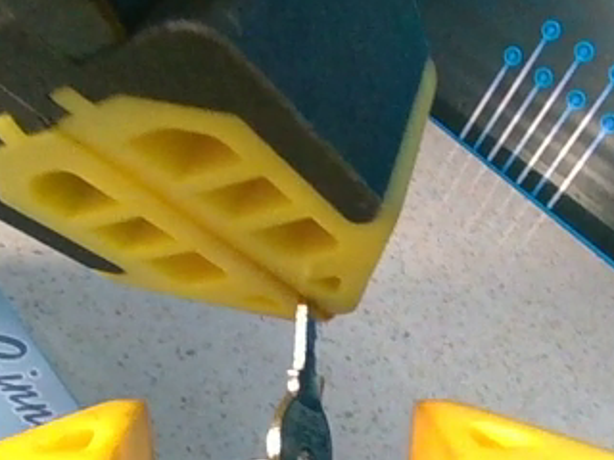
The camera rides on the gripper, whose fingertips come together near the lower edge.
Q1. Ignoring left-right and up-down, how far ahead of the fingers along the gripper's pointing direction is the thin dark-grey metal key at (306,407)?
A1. about 1.4 centimeters

